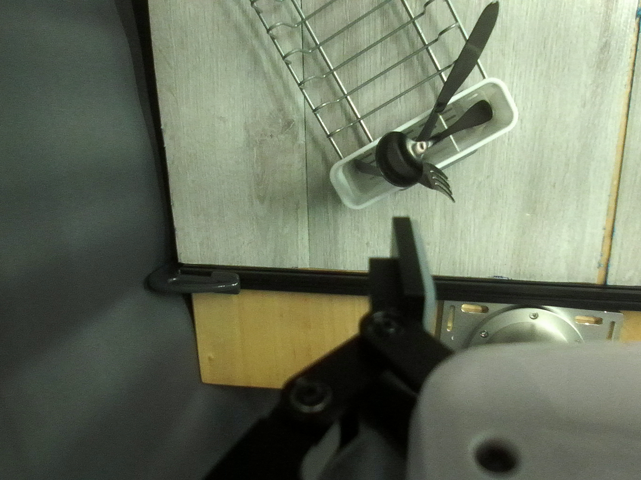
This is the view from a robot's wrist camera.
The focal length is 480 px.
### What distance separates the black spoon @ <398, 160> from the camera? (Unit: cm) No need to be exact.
34cm

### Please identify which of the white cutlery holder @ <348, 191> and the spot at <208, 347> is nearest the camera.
the white cutlery holder @ <348, 191>

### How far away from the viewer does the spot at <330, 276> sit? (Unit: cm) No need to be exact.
53cm

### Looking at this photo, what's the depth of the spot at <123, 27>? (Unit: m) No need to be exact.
0.51m

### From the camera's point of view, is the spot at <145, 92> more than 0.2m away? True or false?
true

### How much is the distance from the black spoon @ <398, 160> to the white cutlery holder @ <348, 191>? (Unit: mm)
83mm

